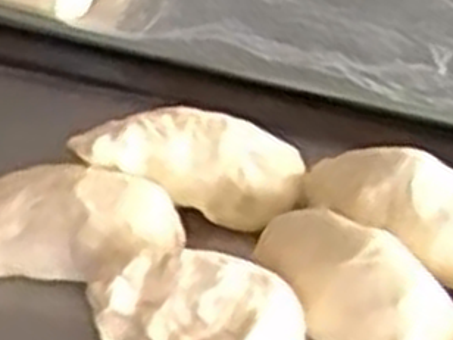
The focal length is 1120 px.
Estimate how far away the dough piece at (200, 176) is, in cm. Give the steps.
Edges: (104, 123), (289, 210)
True size ≈ 11.8 cm
Size in the image = √((289 − 104)² + (210 − 123)²) = 204 px
Distance = focal length × true size ÷ size in the image = 1120 × 11.8 ÷ 204 = 64.8 cm
